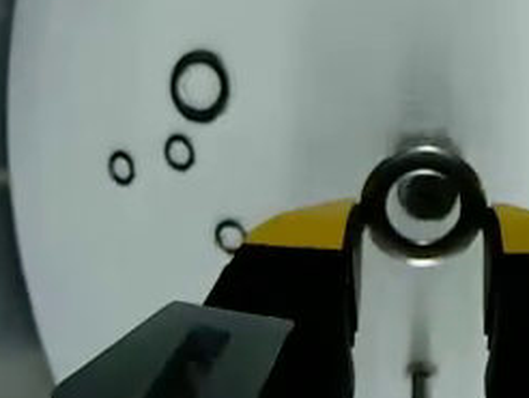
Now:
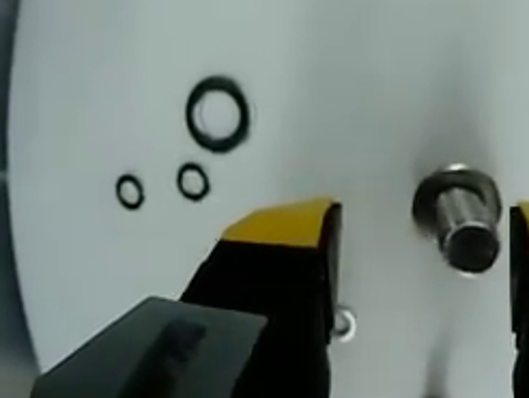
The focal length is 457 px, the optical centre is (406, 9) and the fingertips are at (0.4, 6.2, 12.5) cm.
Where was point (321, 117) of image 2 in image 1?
[299, 89]
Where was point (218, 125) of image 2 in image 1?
[201, 97]
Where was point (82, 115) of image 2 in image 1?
[76, 97]
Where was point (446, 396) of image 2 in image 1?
[432, 361]
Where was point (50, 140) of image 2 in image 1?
[47, 125]
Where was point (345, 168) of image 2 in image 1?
[326, 145]
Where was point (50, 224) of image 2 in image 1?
[50, 207]
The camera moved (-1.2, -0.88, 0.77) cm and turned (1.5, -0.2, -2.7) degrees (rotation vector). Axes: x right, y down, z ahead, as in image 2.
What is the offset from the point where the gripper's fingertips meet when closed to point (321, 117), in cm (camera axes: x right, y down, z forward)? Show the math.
Same point in image 1: (299, 89)
Lens distortion: small
Without the rotation = (299, 89) rotated by (-1.5, 0.2, 2.7) degrees = (296, 96)
Parallax in x = 296 - 321 = -25 px
Pixels from centre = 296 - 406 = -110 px
Depth = (focal length × move right - pixels from centre × move ahead) / parallax = (457 × (-1.2) - (-110) × 0.77) / (-25) = (-548.4 - (-84.7)) / (-25) = -463.7 / (-25) = 18.5 cm
Right of the camera ≈ -3.6 cm
Down from the camera ≈ 4.5 cm
From the fingertips = (right, down, depth) - fingertips = (-3.6, 4.5, 18.5) - (0.4, 6.2, 12.5) = (-4.0, -1.7, 6.0) cm
Between the fingers? no
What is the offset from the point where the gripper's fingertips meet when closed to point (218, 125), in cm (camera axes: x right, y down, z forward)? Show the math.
Same point in image 1: (201, 97)
Lens distortion: too large to triangulate
Depth ≈ 19.3 cm
Right of the camera ≈ -8.7 cm
Down from the camera ≈ 5.4 cm
From the fingertips = (right, down, depth) - fingertips = (-8.7, 5.4, 19.3) - (0.4, 6.2, 12.5) = (-9.1, -0.8, 6.8) cm
Between the fingers? no
